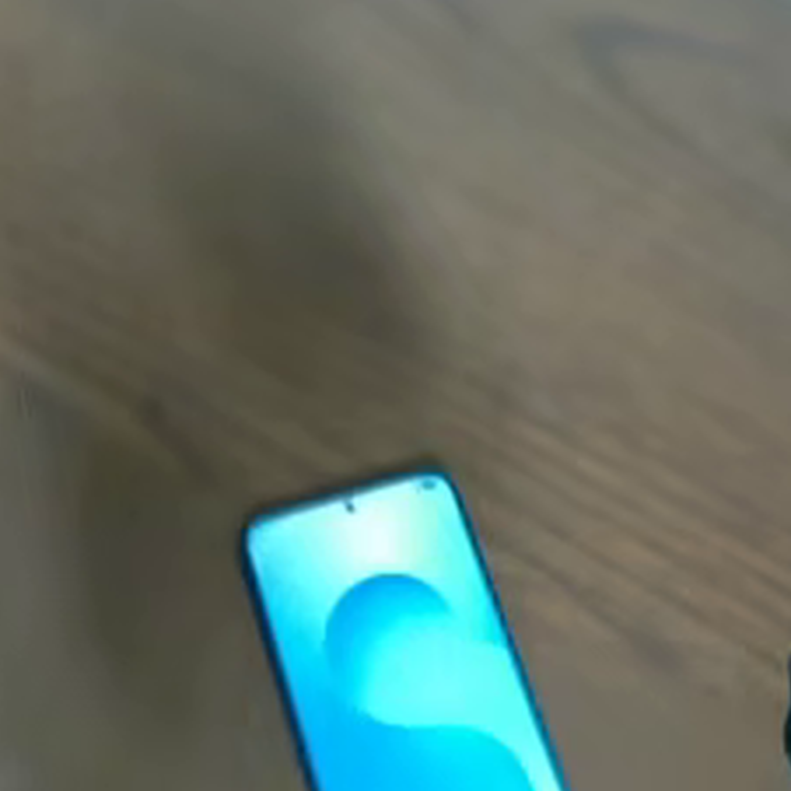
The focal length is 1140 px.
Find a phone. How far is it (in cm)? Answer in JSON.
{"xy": [435, 782], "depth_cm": 32.9}
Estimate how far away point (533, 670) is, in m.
0.364
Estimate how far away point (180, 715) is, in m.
0.327
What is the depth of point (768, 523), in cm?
41.5
